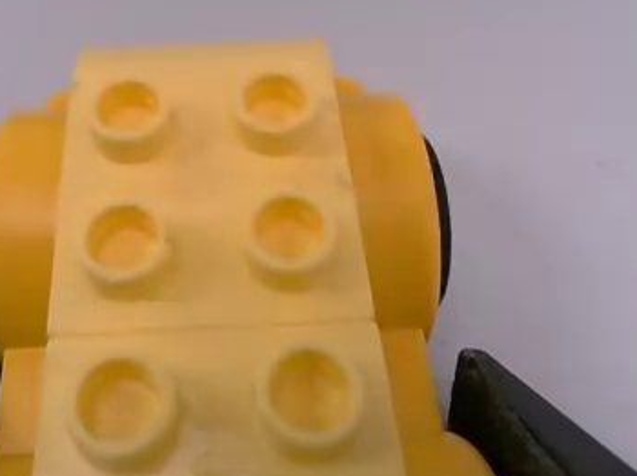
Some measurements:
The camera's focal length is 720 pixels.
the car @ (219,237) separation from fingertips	0.033 m
